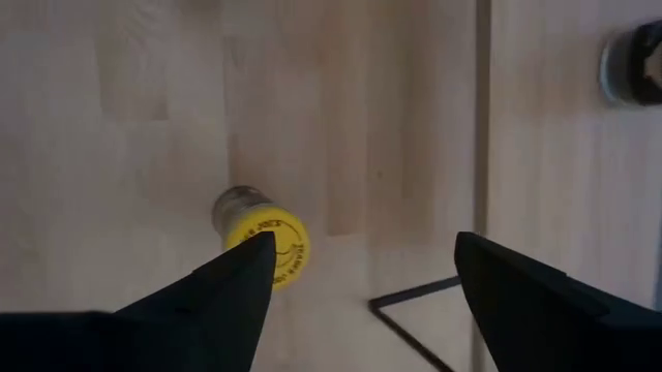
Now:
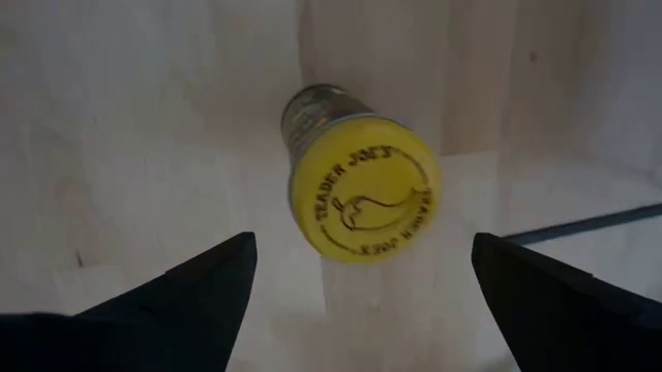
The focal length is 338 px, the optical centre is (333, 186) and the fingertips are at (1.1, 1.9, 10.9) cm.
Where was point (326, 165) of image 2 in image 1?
[245, 230]
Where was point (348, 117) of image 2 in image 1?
[258, 205]
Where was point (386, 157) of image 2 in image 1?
[277, 226]
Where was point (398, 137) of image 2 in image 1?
[284, 216]
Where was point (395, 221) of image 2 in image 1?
[284, 263]
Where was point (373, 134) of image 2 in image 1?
[271, 214]
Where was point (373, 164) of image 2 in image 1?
[271, 229]
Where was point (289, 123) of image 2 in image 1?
[219, 210]
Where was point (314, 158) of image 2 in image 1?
[238, 227]
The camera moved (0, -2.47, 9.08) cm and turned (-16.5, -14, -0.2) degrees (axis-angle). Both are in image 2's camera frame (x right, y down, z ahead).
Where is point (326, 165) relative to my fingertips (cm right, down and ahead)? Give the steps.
Match in image 1: (245, 230)
Lens distortion: small
Corrected for the turn = (245, 230) rotated by (16.5, 14, 0.2) degrees = (330, 131)
Disparity in y = 131 − 165 = -34 px
Pixels from centre = 131 − 186 = -55 px
Depth = (focal length × move down − pixels from centre × move ahead) ÷ disparity = (338 × (-2.47) − (-55) × 9.08) ÷ (-34) = (-834.86 − (-499.4)) ÷ (-34) = -335.46 ÷ (-34) = 9.9 cm
Right of the camera = (x − centre x) × depth ÷ focal length = (326 − 333) × 9.9 ÷ 338 = -0.2 cm
Down from the camera = (y − centre y) × depth ÷ focal length = (165 − 186) × 9.9 ÷ 338 = -0.6 cm
Offset = (right, down, depth) − fingertips = (-0.2, -0.6, 9.9) − (1.1, 1.9, 10.9) = (-1.3, -2.5, -1.0) cm
Between the fingers? no
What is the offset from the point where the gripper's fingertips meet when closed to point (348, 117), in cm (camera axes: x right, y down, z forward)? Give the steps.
Match in image 1: (258, 205)
Lens distortion: small
Corrected for the turn = (258, 205) rotated by (16.5, 14, 0.2) degrees = (342, 106)
Disparity in y = 106 − 117 = -11 px
Pixels from centre = 106 − 186 = -80 px
Depth = (focal length × move down − pixels from centre × move ahead) ÷ disparity = (338 × (-2.47) − (-80) × 9.08) ÷ (-11) = (-834.86 − (-726.4)) ÷ (-11) = -108.46 ÷ (-11) = 9.9 cm
Right of the camera = (x − centre x) × depth ÷ focal length = (348 − 333) × 9.9 ÷ 338 = 0.4 cm
Down from the camera = (y − centre y) × depth ÷ focal length = (117 − 186) × 9.9 ÷ 338 = -2.0 cm
Offset = (right, down, depth) − fingertips = (0.4, -2.0, 9.9) − (1.1, 1.9, 10.9) = (-0.7, -3.9, -1.0) cm
Between the fingers? no
